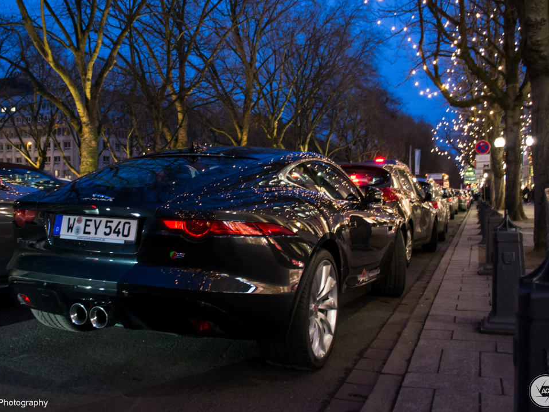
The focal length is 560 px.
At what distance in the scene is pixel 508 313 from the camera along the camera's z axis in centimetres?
441

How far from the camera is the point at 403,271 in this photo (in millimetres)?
5907

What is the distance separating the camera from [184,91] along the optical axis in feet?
65.1

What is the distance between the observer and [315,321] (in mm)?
3524

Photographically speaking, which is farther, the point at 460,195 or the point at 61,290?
the point at 460,195

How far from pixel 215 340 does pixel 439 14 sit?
11.3 metres

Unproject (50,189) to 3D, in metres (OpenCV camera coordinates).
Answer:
(-1.50, -0.11, 3.69)

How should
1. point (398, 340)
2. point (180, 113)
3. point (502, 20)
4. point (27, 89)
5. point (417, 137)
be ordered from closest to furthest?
1. point (398, 340)
2. point (502, 20)
3. point (180, 113)
4. point (27, 89)
5. point (417, 137)

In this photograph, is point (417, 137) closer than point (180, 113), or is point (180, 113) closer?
point (180, 113)

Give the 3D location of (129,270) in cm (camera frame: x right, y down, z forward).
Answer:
(-79, 35, 301)

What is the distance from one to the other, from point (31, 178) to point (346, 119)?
129 feet

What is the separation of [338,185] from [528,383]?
2952 millimetres

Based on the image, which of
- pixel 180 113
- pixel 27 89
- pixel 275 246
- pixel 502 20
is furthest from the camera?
pixel 27 89

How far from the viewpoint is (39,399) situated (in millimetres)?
2958

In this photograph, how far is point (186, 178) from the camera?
342 cm

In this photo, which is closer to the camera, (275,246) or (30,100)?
(275,246)

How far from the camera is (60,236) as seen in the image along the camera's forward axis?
328 centimetres

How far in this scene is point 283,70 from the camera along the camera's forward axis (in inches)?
1085

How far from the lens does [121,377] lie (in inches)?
132

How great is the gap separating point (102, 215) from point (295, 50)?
24970 mm

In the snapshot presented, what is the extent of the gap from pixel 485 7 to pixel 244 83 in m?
12.2

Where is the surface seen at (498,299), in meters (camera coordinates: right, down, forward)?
(1.73, 0.72, 4.41)

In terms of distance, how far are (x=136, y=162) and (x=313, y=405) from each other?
208cm
